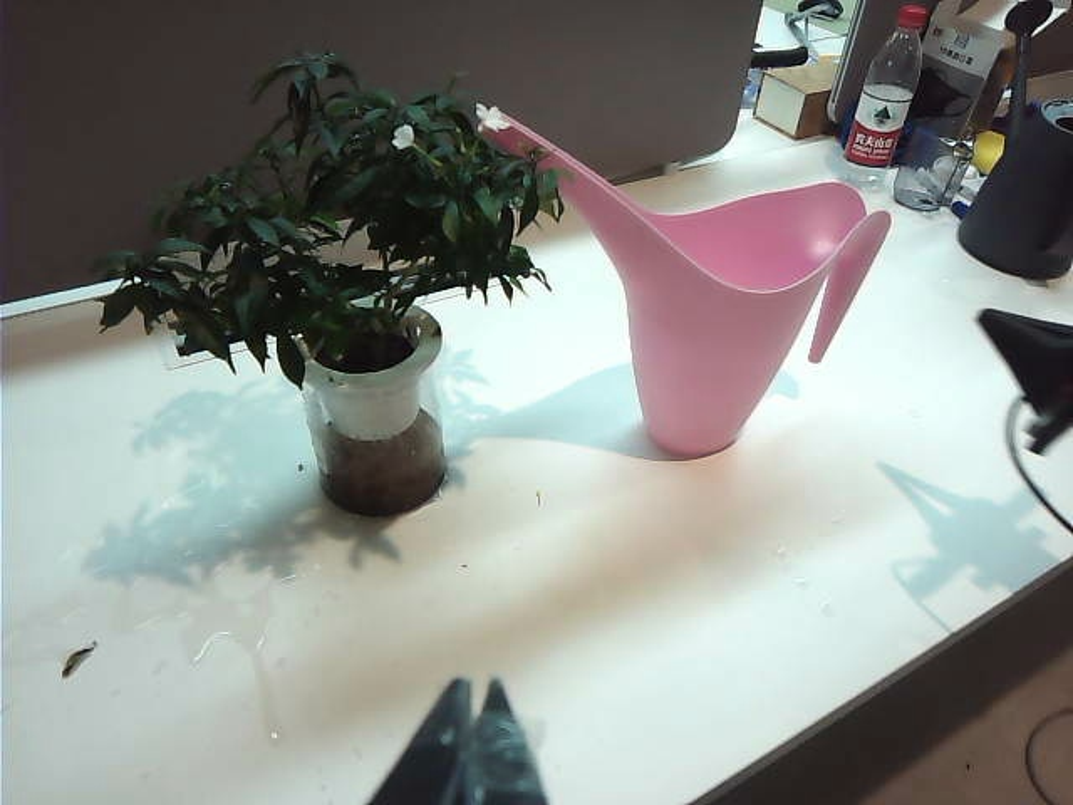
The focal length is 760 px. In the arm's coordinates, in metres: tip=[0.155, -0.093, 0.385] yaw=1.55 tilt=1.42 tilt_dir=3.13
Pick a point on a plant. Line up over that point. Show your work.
Plant: at (453, 181)
Going straight down, the gripper lands: below the picture
Error right in the picture ≈ -0.047 m
Error up in the picture ≈ 0.335 m
Picture right, in the arm's axes = (cos(yaw), sin(yaw)) = (cos(1.55), sin(1.55)) = (0.021, 1.000)
Picture up, in the arm's axes = (-sin(yaw), cos(yaw)) = (-1.000, 0.021)
Move = error right × picture right + error up × picture up = -0.047 × (0.021, 1.000) + 0.335 × (-1.000, 0.021) = (-0.336, -0.040) m
Goal = tip + move = (0.155, -0.093) + (-0.336, -0.040) = (-0.181, -0.133) m
Length of the move = √((-0.336)² + (-0.040)²) = 0.338 m
Lined up to begin with (within 0.02 m)? 0.338 ≥ 0.02, so no
